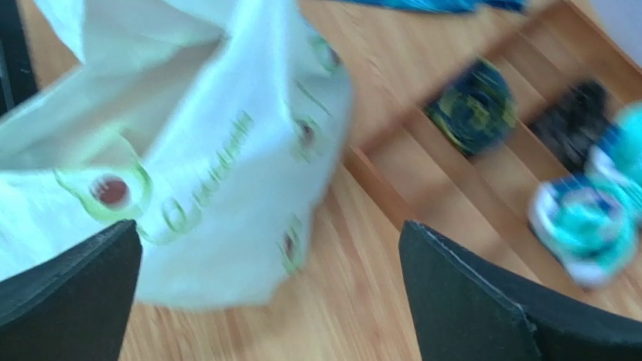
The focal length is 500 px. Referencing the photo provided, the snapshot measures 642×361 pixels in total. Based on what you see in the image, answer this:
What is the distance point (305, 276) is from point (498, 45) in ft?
1.212

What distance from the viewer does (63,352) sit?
9.2 cm

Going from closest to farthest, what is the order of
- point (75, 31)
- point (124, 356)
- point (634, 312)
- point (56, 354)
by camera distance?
1. point (56, 354)
2. point (75, 31)
3. point (124, 356)
4. point (634, 312)

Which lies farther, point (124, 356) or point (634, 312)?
point (634, 312)

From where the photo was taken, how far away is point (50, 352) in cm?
8.7

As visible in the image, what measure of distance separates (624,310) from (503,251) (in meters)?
0.150

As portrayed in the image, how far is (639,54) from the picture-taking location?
0.658 m

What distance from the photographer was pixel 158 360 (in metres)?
0.468

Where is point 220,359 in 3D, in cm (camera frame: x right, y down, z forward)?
(-9.9, 17.5, 47.9)

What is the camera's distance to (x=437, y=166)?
0.578m

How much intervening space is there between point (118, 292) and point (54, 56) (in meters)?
0.510

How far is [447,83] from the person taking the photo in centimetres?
56.1

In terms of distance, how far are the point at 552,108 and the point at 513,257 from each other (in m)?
0.166

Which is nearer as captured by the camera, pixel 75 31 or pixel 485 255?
pixel 75 31

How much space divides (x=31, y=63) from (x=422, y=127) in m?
0.442

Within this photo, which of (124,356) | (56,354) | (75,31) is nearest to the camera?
(56,354)

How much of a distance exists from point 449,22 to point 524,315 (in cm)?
62.1

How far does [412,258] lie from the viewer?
0.138 meters

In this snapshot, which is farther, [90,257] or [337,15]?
[337,15]

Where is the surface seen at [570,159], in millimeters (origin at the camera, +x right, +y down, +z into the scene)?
(258, -22, 545)

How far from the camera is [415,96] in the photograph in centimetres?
60.6

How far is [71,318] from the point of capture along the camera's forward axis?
9.5 centimetres

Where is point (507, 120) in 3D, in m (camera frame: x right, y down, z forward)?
(0.194, -0.063, 0.545)
